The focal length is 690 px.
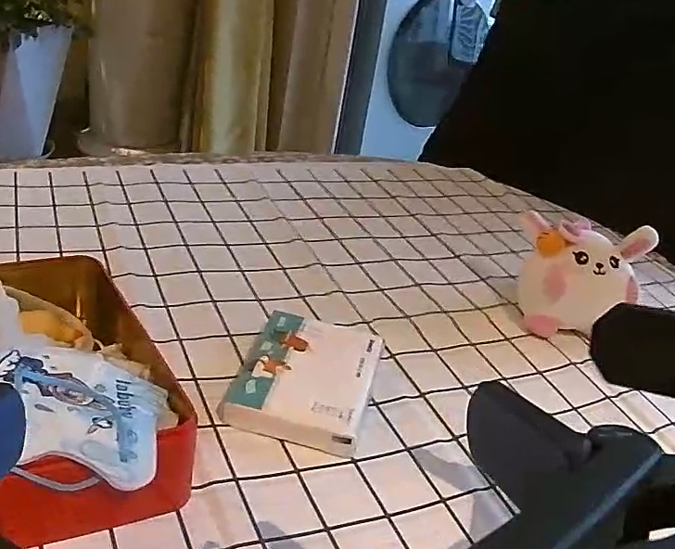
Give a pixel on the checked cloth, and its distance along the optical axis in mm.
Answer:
(301, 236), 679 mm

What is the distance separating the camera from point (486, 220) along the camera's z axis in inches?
31.22

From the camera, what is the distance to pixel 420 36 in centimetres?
207.4

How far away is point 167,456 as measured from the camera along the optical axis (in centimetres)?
32.9

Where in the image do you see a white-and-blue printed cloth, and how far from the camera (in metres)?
(70, 413), 0.305 metres

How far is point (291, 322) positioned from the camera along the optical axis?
19.90 inches

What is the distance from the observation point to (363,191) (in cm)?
80.5

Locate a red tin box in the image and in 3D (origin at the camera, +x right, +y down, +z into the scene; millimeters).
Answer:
(107,491), at (-111, 109, 318)

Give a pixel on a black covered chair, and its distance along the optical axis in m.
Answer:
(654, 50), 0.873 m

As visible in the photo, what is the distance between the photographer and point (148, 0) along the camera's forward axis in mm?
1718

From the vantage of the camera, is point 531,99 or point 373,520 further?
point 531,99

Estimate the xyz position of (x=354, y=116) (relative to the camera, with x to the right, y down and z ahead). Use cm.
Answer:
(5.5, -46.5, 201.7)

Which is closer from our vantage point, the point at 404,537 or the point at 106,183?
the point at 404,537

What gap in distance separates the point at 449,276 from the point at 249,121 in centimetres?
132.4

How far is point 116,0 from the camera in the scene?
1.719 metres

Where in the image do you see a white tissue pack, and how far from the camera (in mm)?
(306, 382), 446 mm

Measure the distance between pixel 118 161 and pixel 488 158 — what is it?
1.817 ft

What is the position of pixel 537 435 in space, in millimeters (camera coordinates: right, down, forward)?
(32, 26, 105)

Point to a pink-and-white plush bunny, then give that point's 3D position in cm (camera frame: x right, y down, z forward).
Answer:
(579, 277), at (20.4, 0.5, 55.8)

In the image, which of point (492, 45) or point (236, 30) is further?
point (236, 30)

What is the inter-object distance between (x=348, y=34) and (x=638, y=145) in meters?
1.085

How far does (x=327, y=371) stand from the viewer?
18.03 inches

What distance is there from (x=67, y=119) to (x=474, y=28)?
1382 mm
